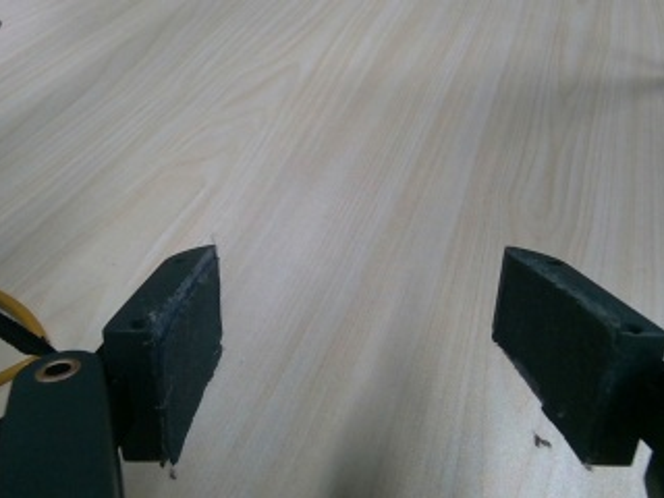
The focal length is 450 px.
i need the depth for pixel 565,324
Answer in cm.
About 8.2 centimetres.

Along the viewing direction, how far away is pixel 256,79 in cm?
About 29.2 centimetres.

Could you check if pixel 90,277 is closer to the camera than 8 centimetres? (yes/no)
No.

What's the z-distance of pixel 440,461 from the camera in cm?
About 14.3 centimetres.

